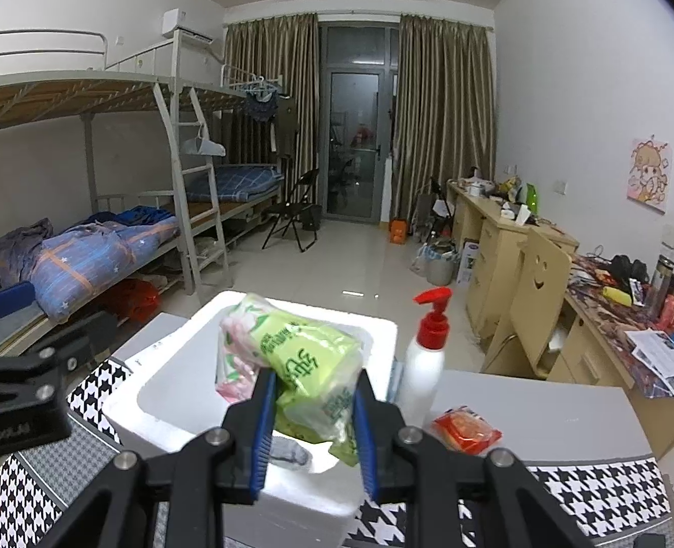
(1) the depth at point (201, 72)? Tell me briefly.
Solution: Maybe 2.81 m.
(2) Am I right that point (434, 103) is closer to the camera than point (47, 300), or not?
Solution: No
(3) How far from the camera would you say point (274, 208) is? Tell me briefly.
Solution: About 3.17 m.
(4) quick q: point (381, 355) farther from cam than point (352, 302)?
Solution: No
